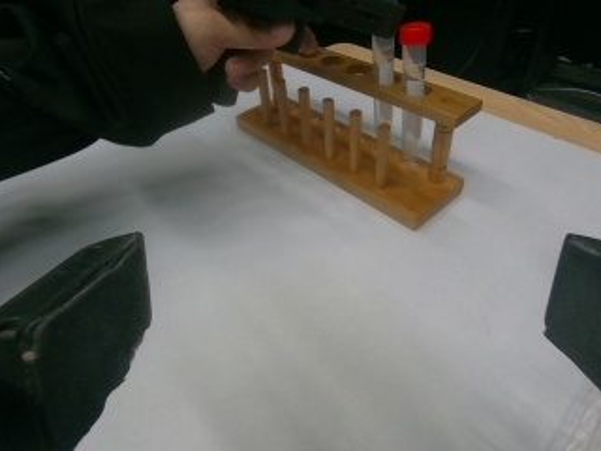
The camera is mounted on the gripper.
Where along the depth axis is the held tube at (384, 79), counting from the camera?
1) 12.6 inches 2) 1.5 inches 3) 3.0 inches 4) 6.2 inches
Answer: 1)
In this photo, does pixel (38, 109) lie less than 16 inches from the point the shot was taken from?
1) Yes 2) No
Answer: 1)
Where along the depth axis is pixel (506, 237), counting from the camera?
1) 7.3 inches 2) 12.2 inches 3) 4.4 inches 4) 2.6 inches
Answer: 2)
